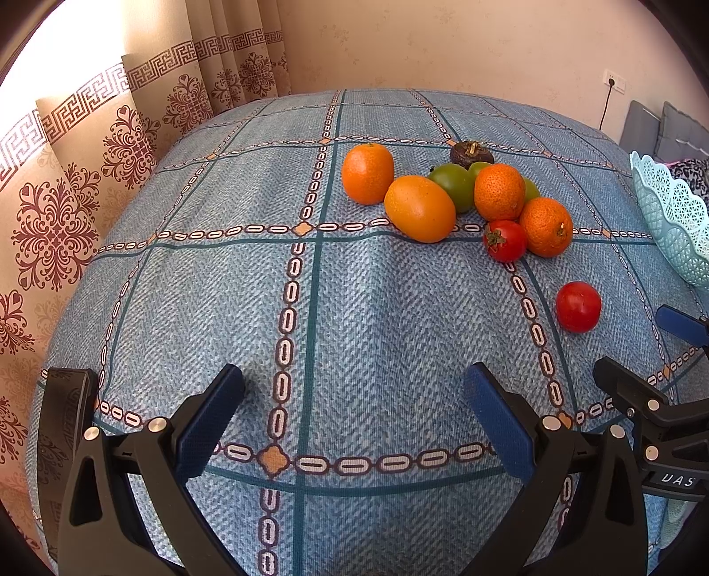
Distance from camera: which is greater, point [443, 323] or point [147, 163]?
point [147, 163]

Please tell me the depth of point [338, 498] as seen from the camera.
8.0 cm

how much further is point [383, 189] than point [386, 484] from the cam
7.5 cm

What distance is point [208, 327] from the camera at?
12.6 cm

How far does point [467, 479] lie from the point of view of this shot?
8.2 cm

